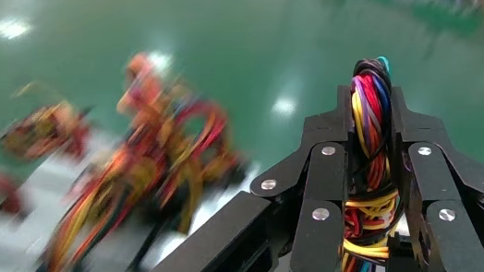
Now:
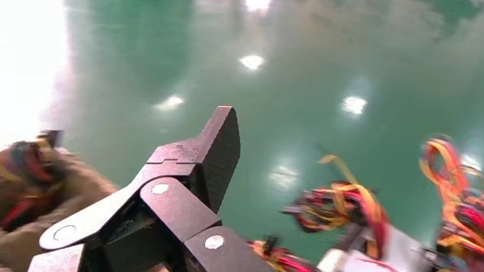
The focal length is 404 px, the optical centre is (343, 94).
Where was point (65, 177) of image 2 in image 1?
out of view
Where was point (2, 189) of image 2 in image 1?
out of view
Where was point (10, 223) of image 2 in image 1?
out of view
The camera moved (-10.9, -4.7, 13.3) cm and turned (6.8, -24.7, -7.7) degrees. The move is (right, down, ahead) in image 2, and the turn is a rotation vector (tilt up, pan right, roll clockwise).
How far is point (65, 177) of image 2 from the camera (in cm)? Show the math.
Same point in image 1: out of view, so can't triangulate
Estimated depth ≈ 46.0 cm
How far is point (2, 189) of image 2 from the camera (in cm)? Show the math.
Same point in image 1: out of view, so can't triangulate
Estimated depth ≈ 45.9 cm
